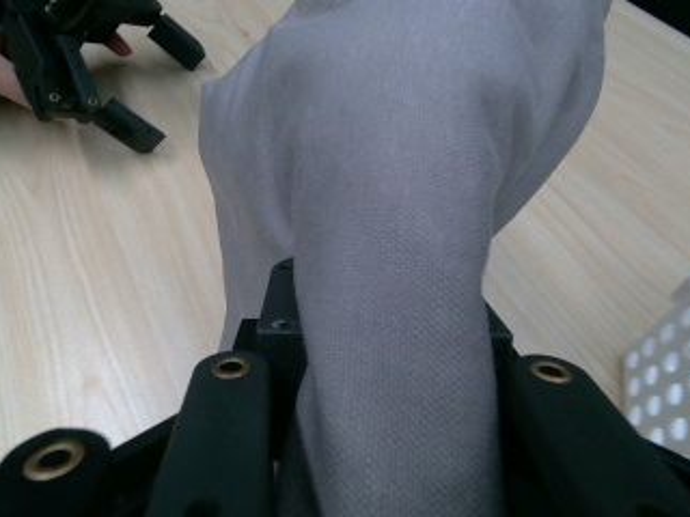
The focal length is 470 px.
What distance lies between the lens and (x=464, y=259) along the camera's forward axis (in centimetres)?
7.3

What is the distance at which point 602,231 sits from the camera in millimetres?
297

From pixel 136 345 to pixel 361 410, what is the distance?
0.685 ft

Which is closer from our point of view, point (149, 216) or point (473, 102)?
point (473, 102)

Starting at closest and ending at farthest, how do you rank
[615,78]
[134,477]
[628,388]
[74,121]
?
[134,477] → [628,388] → [74,121] → [615,78]

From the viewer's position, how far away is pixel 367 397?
0.068 meters

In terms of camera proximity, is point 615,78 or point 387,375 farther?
point 615,78

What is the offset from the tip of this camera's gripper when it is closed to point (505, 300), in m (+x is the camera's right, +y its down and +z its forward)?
(0.088, 0.017, 0.155)

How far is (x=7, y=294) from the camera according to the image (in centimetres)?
25.3

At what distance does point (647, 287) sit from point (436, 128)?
0.257m

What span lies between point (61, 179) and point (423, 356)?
1.030 feet

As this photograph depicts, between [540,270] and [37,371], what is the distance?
280 millimetres

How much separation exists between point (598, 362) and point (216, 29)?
38.3 centimetres

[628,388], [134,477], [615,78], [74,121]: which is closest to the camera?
[134,477]

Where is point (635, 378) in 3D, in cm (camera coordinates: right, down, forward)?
(13.8, 5.7, 23.1)

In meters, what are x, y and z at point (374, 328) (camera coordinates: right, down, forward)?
(0.004, 0.010, 0.070)

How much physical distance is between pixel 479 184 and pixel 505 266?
216 mm

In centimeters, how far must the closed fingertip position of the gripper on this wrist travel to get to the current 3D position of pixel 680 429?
15.9

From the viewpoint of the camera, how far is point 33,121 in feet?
1.083

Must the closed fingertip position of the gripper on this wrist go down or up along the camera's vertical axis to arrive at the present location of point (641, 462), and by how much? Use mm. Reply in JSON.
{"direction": "down", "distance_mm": 17}

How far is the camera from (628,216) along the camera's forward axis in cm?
30.4

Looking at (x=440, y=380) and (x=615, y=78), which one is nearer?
(x=440, y=380)

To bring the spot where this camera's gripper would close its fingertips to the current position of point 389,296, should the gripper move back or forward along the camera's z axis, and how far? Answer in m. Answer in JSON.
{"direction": "back", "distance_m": 0.042}

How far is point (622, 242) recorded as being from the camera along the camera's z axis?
0.961 feet

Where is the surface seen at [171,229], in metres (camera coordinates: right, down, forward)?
(-0.108, -0.018, 0.284)

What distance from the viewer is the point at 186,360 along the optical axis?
23.9 cm

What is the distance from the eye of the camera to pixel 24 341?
0.239 m
